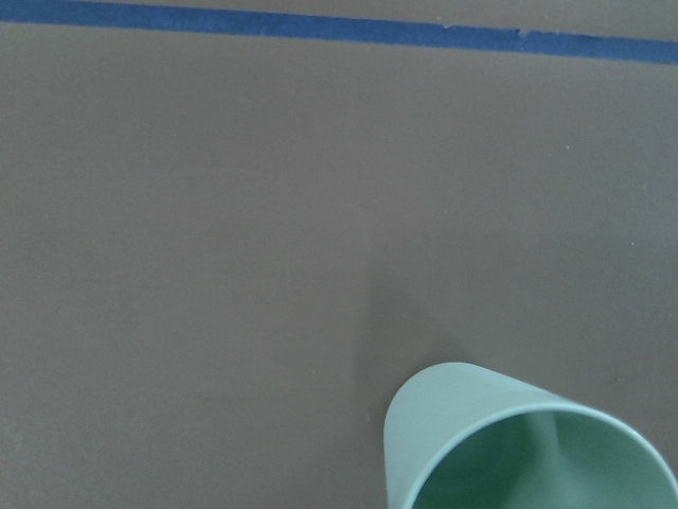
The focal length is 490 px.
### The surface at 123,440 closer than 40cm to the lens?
Yep

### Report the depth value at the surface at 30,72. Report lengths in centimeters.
19.1

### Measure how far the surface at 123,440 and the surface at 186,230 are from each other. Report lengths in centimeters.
8.7

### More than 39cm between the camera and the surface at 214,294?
Nope

